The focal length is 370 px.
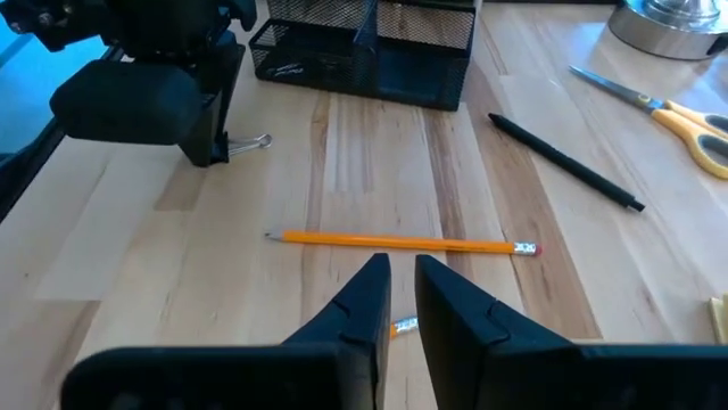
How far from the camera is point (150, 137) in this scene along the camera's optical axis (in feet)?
0.59

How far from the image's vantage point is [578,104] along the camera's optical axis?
36.1cm

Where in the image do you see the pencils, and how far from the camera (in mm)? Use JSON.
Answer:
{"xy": [400, 240], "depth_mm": 254}

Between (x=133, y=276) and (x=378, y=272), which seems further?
(x=133, y=276)

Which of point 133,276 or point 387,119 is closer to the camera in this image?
point 133,276

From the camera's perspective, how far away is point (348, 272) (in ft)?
0.79

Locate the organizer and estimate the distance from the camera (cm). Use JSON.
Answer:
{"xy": [366, 48], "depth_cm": 32.8}

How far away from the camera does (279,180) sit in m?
0.29

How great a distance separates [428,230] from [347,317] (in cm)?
20.3

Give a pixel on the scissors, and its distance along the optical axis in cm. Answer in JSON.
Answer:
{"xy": [667, 111], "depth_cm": 34.5}

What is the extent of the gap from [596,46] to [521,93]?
0.497 ft

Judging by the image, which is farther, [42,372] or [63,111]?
[42,372]

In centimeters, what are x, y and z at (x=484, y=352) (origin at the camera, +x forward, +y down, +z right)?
(5.7, 2.3, 1.7)

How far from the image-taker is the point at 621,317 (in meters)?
0.23

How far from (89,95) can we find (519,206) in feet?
0.90

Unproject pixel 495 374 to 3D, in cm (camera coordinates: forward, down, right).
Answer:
(5.4, 2.5, 1.8)

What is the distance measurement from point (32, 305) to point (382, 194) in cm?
23.4

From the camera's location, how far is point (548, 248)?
25.8 centimetres

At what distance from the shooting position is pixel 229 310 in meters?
0.22

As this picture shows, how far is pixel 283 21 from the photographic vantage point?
38.1 cm

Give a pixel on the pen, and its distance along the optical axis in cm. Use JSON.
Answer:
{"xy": [565, 162], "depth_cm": 30.4}
